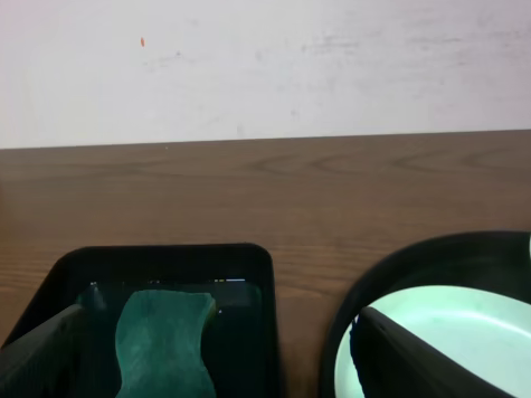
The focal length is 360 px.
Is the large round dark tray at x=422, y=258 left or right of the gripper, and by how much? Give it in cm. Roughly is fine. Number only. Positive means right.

+18

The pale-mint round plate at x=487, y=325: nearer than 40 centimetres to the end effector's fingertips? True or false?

True.

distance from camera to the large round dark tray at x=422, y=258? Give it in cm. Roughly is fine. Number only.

32

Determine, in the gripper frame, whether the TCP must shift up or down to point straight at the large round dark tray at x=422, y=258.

down

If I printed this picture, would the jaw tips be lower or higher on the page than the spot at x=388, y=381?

Higher.

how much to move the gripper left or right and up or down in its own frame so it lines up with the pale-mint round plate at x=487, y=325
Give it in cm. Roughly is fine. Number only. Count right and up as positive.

[+20, -13]

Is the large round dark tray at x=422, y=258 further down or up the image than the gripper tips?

Up.

